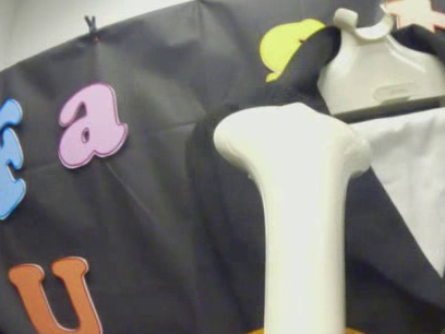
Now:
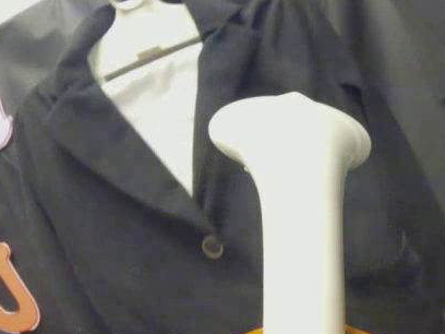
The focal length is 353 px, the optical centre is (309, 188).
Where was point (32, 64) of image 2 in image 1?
[159, 73]
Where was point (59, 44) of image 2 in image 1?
[200, 57]
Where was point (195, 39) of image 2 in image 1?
out of view
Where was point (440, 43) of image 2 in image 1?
out of view
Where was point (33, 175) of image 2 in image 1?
[214, 217]
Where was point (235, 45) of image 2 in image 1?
out of view
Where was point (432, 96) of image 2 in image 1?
out of view
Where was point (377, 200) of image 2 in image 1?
out of view
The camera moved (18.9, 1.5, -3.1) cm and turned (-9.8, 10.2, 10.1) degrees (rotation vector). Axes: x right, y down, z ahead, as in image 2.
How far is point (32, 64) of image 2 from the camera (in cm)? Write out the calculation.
Same point in image 1: (159, 73)
Lens distortion: too large to triangulate
Depth ≈ 65.2 cm
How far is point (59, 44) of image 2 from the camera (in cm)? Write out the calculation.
Same point in image 1: (200, 57)
Lens distortion: too large to triangulate
Depth ≈ 67.1 cm
